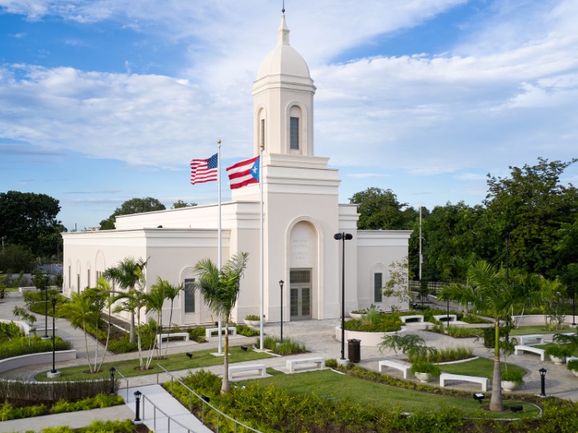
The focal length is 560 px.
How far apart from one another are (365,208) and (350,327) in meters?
37.9

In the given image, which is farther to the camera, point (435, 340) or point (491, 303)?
point (435, 340)

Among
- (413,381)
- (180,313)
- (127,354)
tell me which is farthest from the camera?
(180,313)

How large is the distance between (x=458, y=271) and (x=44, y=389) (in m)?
30.7

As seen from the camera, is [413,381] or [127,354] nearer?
[413,381]

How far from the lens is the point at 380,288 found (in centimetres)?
3542

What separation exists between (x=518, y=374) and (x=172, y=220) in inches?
1050

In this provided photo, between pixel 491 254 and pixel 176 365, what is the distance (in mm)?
28582

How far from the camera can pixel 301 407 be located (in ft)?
46.5

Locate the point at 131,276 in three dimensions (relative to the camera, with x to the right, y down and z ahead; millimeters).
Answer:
(-6908, 2616, 24569)

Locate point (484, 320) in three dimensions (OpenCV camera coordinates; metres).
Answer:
(10.95, 5.83, 31.72)

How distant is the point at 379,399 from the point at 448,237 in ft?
109

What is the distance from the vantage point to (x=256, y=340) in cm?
2553

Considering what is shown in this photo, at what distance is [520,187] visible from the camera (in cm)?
3770

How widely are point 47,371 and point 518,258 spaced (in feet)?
98.1

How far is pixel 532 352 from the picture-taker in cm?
2294

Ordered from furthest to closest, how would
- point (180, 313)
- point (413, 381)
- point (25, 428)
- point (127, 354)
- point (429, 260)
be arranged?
point (429, 260), point (180, 313), point (127, 354), point (413, 381), point (25, 428)

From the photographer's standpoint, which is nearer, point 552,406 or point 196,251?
point 552,406

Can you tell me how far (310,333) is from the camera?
27.6m

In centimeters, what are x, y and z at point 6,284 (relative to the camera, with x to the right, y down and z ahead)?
(-2809, 675, 5570)

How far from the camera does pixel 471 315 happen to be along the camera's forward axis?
107 ft

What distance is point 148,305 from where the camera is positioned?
853 inches

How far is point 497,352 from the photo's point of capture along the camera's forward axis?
15.0m
